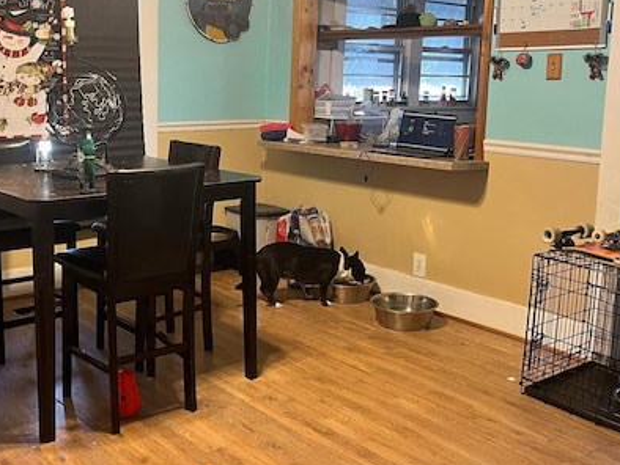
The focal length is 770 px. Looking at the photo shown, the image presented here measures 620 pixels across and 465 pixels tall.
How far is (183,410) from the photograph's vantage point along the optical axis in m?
2.92

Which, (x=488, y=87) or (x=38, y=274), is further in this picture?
(x=488, y=87)

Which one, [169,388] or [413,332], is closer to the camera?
[169,388]

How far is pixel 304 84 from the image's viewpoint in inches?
193

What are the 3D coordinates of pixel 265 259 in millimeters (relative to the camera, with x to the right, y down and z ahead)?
(-245, 148, 4170)

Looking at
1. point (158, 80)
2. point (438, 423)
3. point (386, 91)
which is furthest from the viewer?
point (386, 91)

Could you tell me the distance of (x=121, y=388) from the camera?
2.80 metres

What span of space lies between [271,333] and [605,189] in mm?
1656

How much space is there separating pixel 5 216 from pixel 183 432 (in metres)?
1.42

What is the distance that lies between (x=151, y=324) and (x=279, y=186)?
2.31 meters

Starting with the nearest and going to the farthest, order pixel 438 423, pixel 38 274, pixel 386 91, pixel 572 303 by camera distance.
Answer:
pixel 38 274 → pixel 438 423 → pixel 572 303 → pixel 386 91

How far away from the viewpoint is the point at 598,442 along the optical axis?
2885mm

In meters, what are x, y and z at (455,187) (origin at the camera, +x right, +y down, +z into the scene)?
(0.76, -0.24, 4.11)

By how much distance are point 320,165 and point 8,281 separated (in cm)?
215

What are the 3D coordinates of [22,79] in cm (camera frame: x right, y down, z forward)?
(-156, -83, 401)

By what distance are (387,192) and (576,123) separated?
121 cm

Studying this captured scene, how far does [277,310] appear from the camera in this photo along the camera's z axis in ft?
13.6

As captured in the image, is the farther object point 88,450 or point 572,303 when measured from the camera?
point 572,303

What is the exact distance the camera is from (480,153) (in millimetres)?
3968

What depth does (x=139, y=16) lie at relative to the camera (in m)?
4.40

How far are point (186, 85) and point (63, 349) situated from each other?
2262 mm

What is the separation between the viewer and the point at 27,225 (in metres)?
3.19

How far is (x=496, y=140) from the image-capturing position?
3887mm
